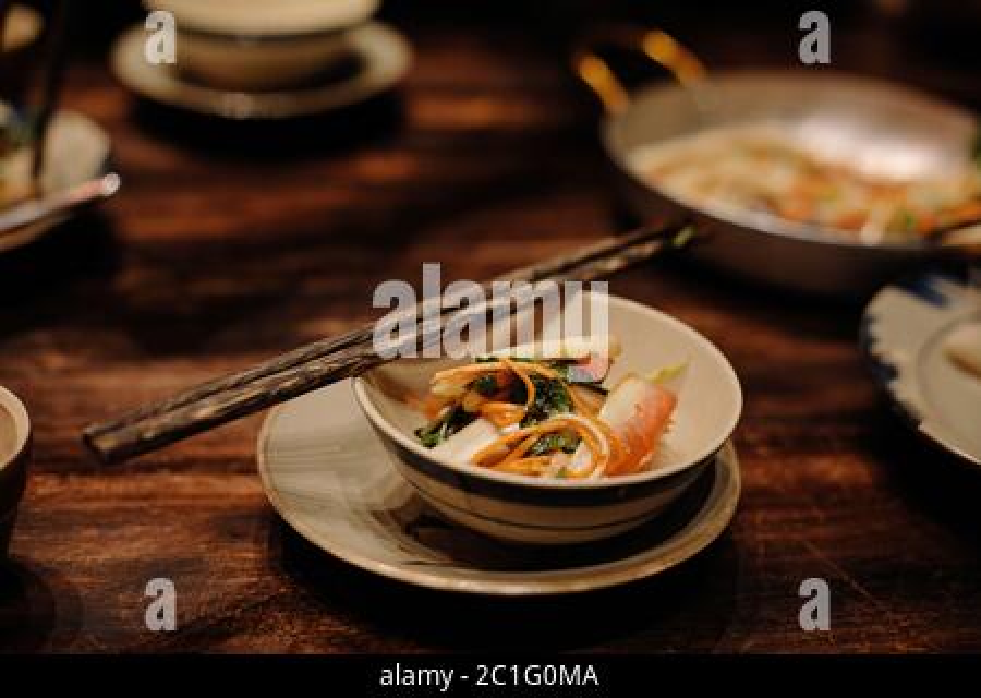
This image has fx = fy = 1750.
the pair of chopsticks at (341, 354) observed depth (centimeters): 56
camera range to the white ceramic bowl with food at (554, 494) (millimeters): 519
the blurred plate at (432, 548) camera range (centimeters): 56
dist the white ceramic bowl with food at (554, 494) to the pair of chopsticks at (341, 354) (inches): 4
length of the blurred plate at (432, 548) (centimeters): 14
